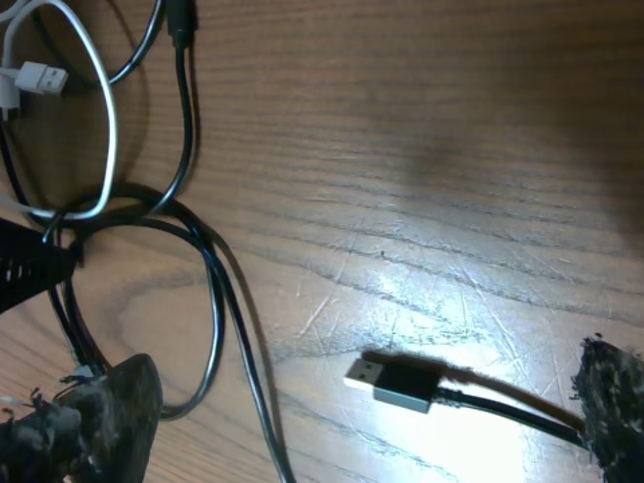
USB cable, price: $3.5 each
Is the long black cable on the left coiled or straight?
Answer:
Loosely coiled
Could you check if the surface at column 230, row 341 is closer to the camera than 42 centimetres?
Answer:
Yes
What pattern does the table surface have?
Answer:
It has a brown wood grain pattern with wavy lines.
Can you measure the surface at column 230, row 341 to the flat plug located at column 395, row 383? Roughly is fine.
Answer:
It's about 8 centimetres.
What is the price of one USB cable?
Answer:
$3.5
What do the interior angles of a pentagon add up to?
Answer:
The interior angles of a pentagon add up to 540 degrees.
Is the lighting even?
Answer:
No, there's a bright glare at the lower right
Check which of the surface at column 142, row 23 and the flat plug located at column 395, row 383 is farther from the camera.
Answer:
That would be the surface at column 142, row 23.
